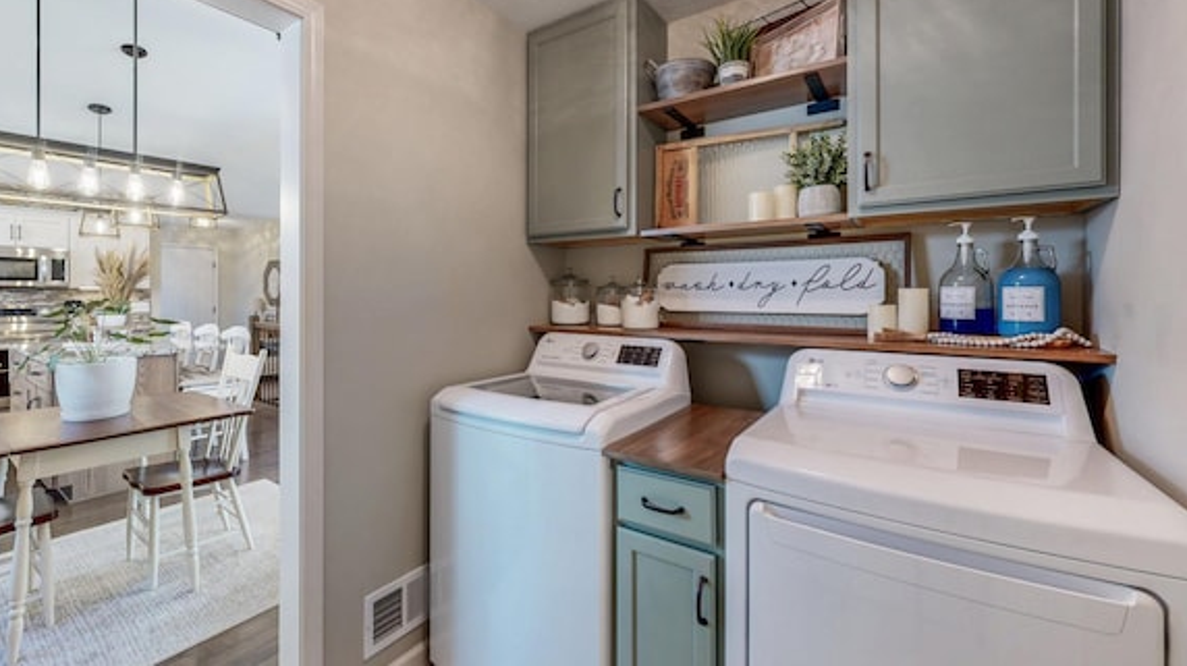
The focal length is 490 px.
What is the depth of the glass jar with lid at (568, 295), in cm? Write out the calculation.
Opposite edges: (571, 270), (571, 325)
Actual size ≈ 23.8 cm
Size in pixels = 325 − 270 = 55 px
Depth = focal length × actual size / size in pixels = 490 × 23.8 / 55 = 212.0 cm
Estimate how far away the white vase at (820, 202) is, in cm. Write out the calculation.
Opposite edges: (797, 201), (843, 201)
Actual size ≈ 13.6 cm
Size in pixels = 843 − 797 = 46 px
Depth = focal length × actual size / size in pixels = 490 × 13.6 / 46 = 144.9 cm
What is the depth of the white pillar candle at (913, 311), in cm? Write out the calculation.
Opposite edges: (914, 287), (914, 335)
Actual size ≈ 13.7 cm
Size in pixels = 335 − 287 = 48 px
Depth = focal length × actual size / size in pixels = 490 × 13.7 / 48 = 139.9 cm
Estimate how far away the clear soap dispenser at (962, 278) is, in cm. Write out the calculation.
Opposite edges: (963, 221), (966, 334)
Actual size ≈ 31.2 cm
Size in pixels = √((966 − 963)² + (334 − 221)²) = 113 px
Depth = focal length × actual size / size in pixels = 490 × 31.2 / 113 = 135.3 cm
